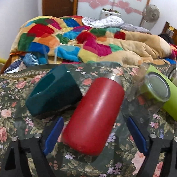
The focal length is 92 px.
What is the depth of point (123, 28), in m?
0.560
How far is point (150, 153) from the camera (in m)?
0.049
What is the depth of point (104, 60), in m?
0.380
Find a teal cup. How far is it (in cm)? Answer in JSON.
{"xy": [53, 92], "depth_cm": 11.5}
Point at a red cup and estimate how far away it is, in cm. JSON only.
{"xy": [95, 115], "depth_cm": 10.6}
